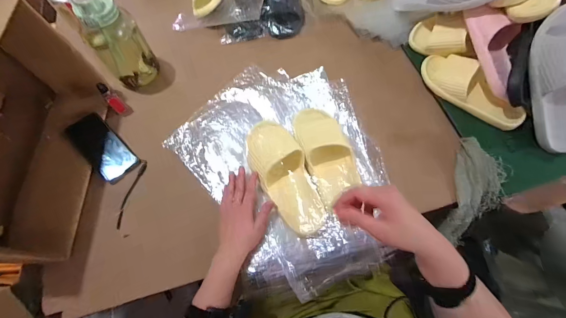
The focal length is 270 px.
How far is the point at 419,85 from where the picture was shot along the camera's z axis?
67.0 centimetres

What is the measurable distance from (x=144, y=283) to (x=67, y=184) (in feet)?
0.99

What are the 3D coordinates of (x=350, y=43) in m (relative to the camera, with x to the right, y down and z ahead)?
(0.177, -0.302, 0.713)

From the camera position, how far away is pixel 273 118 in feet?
2.12

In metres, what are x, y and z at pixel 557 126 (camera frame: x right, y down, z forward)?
(0.588, -0.069, 0.586)

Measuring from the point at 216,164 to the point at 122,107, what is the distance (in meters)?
0.28

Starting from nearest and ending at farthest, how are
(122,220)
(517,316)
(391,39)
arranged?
(122,220) → (391,39) → (517,316)

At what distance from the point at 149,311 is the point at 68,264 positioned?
735 millimetres

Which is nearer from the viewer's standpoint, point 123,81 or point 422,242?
point 422,242

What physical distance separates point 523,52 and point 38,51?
1.06 meters

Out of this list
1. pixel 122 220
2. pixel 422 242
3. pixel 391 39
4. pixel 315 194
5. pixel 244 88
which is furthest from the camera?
pixel 391 39

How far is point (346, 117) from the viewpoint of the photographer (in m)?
0.63

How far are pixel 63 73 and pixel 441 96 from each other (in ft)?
2.99

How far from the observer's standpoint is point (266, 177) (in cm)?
54.5

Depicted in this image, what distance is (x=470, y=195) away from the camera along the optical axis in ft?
1.93

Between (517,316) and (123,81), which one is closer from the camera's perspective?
(123,81)

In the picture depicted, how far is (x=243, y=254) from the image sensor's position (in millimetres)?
501

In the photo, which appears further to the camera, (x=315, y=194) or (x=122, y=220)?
(x=122, y=220)

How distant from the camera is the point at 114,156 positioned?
0.60m

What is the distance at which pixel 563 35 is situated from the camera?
20.92 inches

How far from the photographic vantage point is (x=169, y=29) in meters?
0.77

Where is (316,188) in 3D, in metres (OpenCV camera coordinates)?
(0.060, 0.053, 0.495)

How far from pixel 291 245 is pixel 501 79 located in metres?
0.57
